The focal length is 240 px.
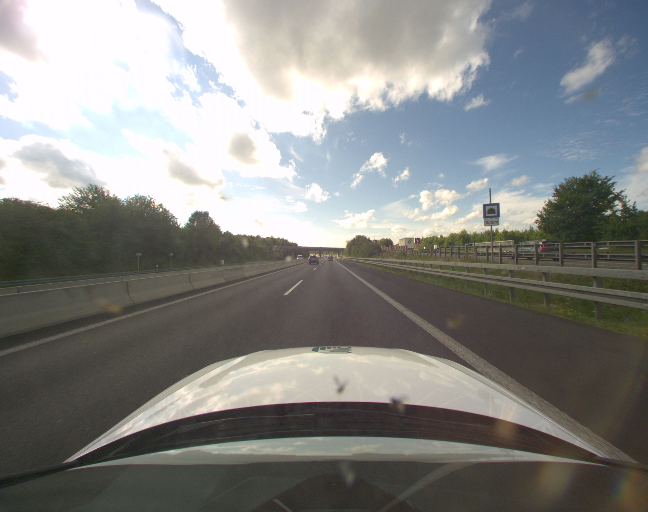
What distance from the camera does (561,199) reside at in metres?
26.9

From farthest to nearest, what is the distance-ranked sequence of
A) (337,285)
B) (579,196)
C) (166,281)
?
(579,196) > (337,285) > (166,281)

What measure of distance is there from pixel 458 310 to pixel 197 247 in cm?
5420

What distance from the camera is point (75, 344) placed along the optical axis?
442cm

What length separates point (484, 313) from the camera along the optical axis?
6257mm

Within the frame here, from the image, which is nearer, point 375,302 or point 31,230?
point 375,302

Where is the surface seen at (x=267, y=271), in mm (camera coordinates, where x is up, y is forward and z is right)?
(-1763, 24935, -6236)

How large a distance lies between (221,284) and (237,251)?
186ft

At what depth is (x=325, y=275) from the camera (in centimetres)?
1948

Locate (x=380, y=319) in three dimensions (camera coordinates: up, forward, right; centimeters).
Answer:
(-151, 572, 122)

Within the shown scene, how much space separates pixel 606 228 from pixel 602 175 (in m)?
6.93

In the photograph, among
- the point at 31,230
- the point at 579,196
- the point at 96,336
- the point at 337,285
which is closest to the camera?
the point at 96,336

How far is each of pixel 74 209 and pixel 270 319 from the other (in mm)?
44385

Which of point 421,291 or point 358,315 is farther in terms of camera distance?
point 421,291

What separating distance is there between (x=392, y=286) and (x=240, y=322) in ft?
27.1

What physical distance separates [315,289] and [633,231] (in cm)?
2946

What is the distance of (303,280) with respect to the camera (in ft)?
51.8

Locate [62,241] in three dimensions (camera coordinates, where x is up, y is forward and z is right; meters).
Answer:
(1.22, 23.53, -25.85)

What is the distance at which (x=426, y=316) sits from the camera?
5.94m

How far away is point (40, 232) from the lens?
22.2 m

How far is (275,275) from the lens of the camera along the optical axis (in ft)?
66.5

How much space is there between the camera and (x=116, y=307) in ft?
23.7

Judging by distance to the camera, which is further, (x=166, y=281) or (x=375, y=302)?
(x=166, y=281)
